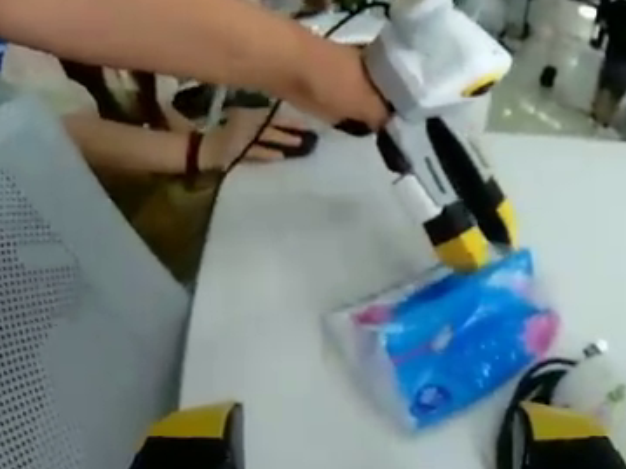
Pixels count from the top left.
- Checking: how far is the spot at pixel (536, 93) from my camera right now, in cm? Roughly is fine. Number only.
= 348
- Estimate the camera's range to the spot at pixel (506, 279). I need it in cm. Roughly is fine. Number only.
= 22
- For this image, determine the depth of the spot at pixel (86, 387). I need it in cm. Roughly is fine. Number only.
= 16
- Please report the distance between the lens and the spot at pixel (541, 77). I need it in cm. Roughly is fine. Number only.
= 380
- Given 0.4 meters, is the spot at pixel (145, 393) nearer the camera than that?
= yes
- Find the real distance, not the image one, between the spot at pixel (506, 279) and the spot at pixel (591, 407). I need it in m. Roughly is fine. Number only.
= 0.11
